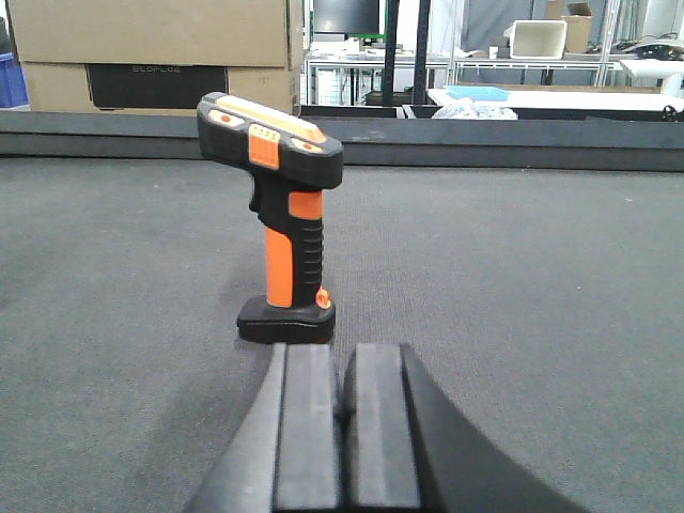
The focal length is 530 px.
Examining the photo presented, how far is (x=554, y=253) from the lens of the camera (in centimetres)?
59.6

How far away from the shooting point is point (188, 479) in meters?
0.294

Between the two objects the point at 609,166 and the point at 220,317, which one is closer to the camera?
the point at 220,317

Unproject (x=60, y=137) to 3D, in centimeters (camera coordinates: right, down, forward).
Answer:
(-52.0, -18.8, 97.8)

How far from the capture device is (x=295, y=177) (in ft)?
1.185

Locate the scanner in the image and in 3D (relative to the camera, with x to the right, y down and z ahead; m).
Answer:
[279,224], at (-0.048, -0.011, 0.391)

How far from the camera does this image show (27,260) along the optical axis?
0.561 metres

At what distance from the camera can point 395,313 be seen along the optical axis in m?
0.467

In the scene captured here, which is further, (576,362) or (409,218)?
(409,218)

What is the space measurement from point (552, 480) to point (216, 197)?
1.963 feet

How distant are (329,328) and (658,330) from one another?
27.4 centimetres

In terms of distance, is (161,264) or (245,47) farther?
(245,47)

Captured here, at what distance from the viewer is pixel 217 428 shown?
1.089 feet

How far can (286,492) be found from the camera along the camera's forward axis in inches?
2.98

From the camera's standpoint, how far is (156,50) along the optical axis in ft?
3.073

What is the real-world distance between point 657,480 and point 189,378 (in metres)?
0.297

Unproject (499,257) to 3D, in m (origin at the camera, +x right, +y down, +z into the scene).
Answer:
(0.171, 0.019, 0.586)

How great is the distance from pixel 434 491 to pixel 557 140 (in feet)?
3.154
